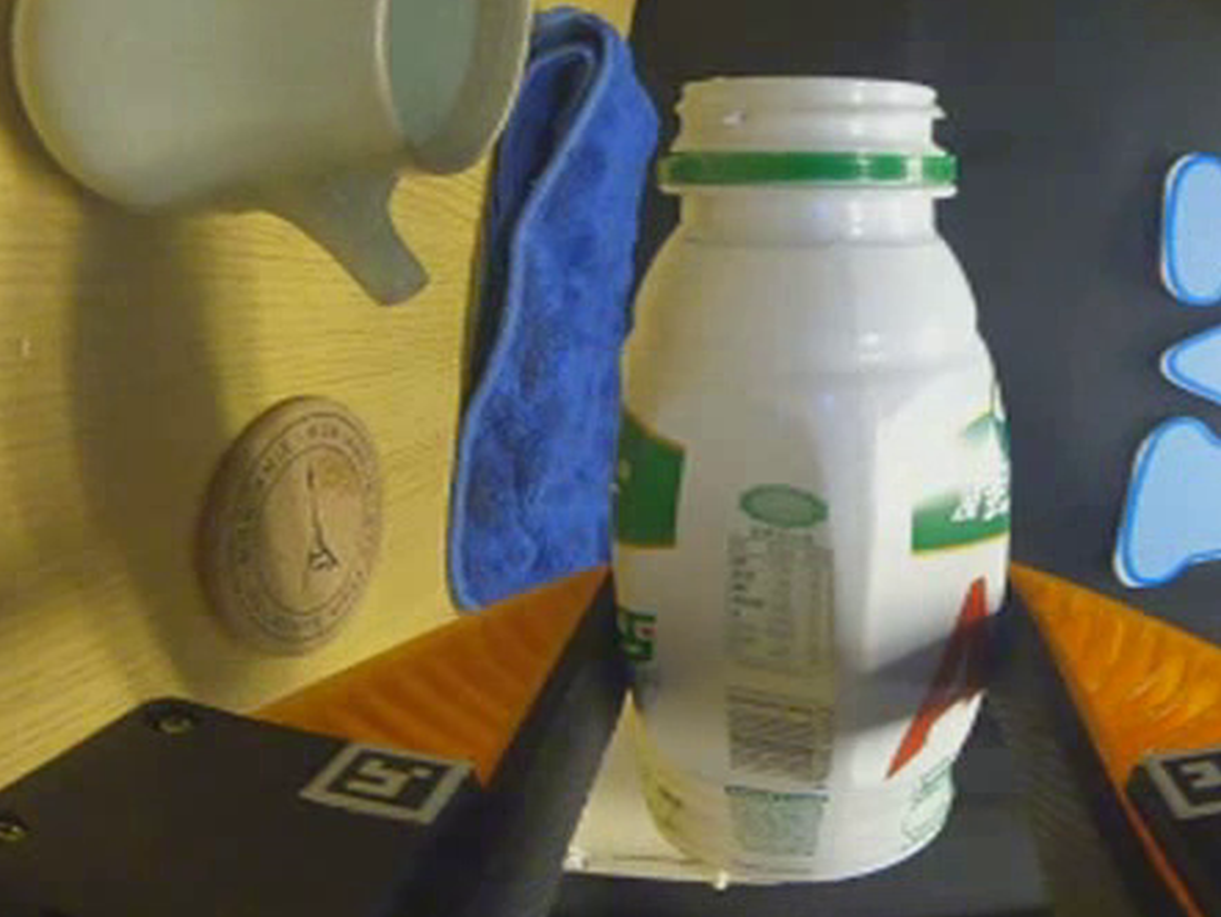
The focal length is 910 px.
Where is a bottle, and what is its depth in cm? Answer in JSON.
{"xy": [813, 493], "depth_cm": 10.5}
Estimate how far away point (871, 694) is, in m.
0.112
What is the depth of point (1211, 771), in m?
0.072
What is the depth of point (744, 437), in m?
0.107
